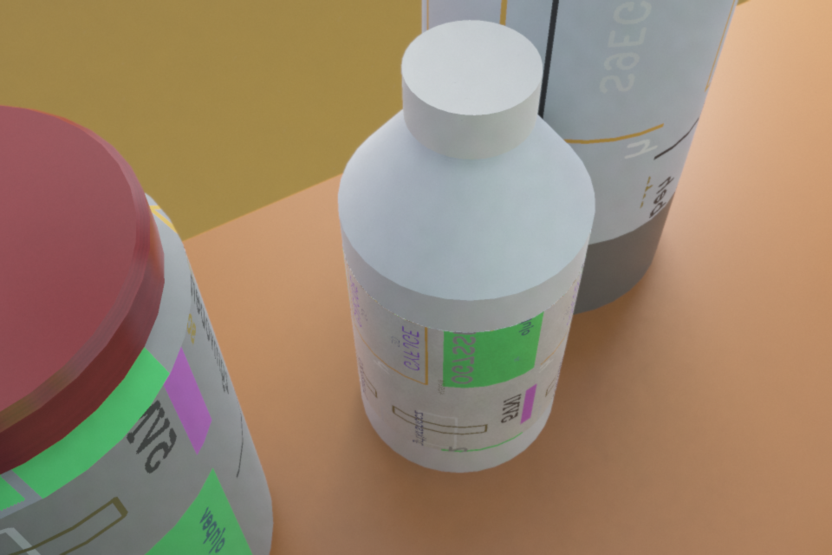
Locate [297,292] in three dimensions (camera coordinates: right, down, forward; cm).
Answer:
(-4.2, 0.5, 32.8)

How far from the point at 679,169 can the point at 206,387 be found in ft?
0.56

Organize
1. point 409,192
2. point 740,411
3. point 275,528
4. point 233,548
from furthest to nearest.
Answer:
1. point 740,411
2. point 275,528
3. point 233,548
4. point 409,192

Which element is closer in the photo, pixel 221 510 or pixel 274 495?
pixel 221 510

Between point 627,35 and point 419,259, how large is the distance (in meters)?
0.07

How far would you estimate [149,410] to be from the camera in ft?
0.55

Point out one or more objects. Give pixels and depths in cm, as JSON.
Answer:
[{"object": "bottle", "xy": [464, 251], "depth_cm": 20.7}]

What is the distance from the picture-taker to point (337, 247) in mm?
340

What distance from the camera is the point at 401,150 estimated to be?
8.18 inches

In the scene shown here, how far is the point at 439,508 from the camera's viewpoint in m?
0.28

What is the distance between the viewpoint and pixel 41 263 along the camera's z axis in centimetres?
16.0

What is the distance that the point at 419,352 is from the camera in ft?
0.76

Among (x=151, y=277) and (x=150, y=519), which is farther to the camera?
(x=150, y=519)

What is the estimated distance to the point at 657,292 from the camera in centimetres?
32.6

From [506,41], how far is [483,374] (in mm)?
85

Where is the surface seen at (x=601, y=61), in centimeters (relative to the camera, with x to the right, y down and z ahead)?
(4.6, -5.4, 22.8)

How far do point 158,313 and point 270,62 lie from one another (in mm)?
1669

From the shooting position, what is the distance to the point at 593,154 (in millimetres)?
255
